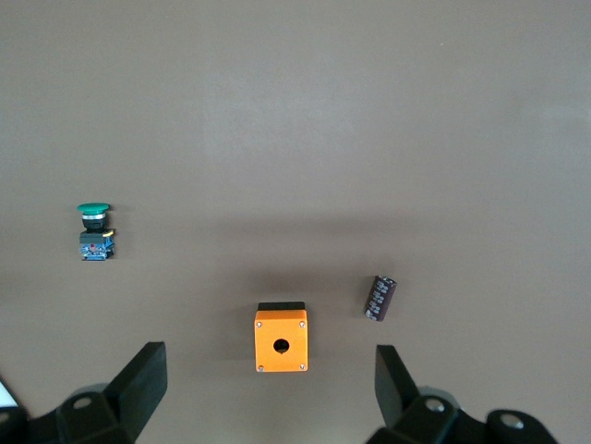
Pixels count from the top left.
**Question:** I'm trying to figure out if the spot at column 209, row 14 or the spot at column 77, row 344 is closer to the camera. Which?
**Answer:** spot at column 209, row 14

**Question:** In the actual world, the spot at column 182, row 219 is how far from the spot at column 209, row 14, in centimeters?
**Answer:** 28.0

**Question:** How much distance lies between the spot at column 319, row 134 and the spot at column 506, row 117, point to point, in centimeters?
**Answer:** 26.8

